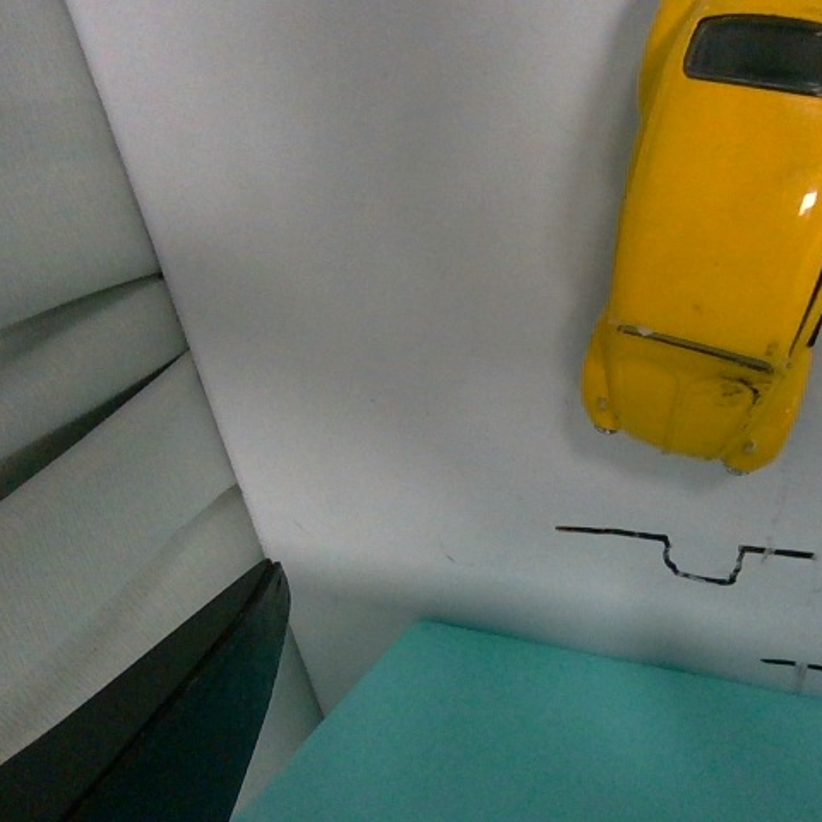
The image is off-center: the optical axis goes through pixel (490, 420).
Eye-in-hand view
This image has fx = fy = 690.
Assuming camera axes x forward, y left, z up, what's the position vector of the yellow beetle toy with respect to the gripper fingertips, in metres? (0.008, -0.033, 0.053)
